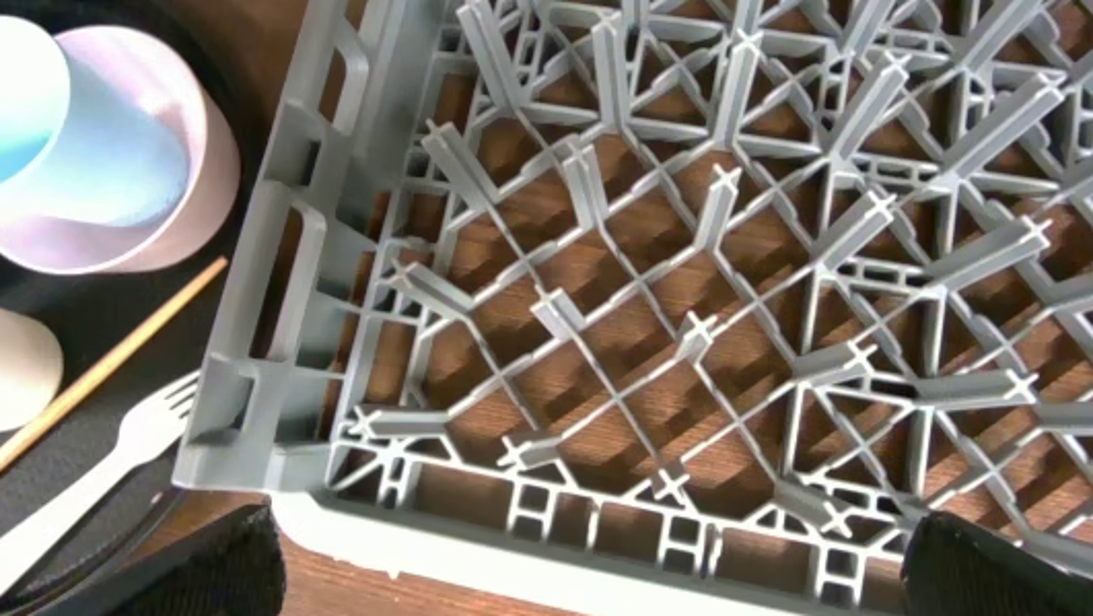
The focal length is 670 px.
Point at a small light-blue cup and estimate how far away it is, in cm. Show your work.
Position in the image: (58, 153)
Opposite edges: (49, 215), (71, 60)
Apparent size = √((71 - 49)² + (215 - 60)²) = 157 px
Actual size ≈ 7.0 cm
Depth = focal length × actual size / apparent size = 670 × 7.0 / 157 = 29.9 cm
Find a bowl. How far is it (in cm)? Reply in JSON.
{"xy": [50, 246], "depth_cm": 32.3}
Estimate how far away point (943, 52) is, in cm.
32.3
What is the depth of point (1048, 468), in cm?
29.7
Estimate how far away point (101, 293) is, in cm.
34.8
